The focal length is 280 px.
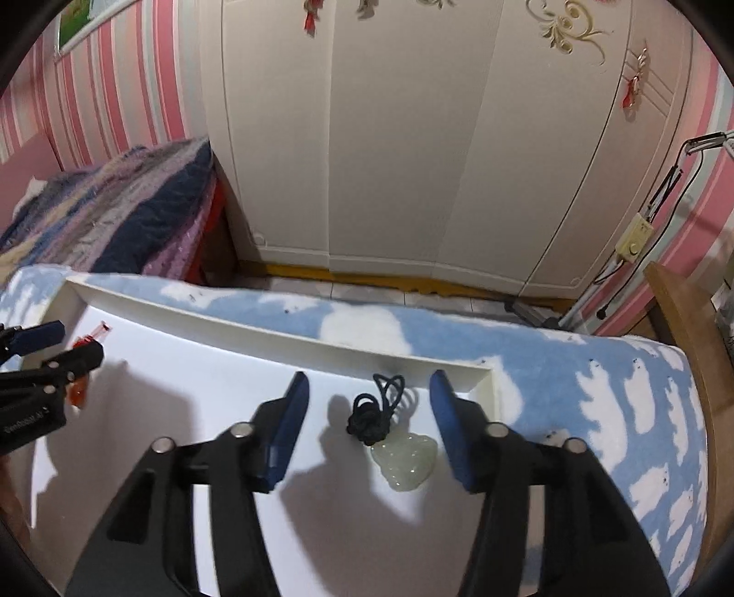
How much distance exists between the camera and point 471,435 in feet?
0.224

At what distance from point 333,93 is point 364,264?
62.8cm

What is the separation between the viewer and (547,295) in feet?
3.566

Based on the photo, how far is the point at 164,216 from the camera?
583 millimetres

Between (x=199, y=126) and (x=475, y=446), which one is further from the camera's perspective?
(x=199, y=126)

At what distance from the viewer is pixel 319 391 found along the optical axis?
15.0cm

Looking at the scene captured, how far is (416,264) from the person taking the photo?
41.53 inches

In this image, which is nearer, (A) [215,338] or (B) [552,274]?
(A) [215,338]

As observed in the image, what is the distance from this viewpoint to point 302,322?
17.8cm

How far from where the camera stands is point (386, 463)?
125 mm

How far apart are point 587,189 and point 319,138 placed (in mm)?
875

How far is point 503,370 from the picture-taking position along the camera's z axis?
0.167 m

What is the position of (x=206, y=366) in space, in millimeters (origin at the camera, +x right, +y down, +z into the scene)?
(-99, 40, 149)

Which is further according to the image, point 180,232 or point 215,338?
point 180,232

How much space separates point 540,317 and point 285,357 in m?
1.227

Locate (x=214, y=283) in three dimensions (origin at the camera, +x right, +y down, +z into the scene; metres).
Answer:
(-0.569, -0.068, 0.939)

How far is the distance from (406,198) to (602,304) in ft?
3.226

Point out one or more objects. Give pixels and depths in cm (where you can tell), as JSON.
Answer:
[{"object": "tray", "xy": [245, 383], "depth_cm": 14.7}, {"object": "black knotted cord", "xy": [369, 425]}]
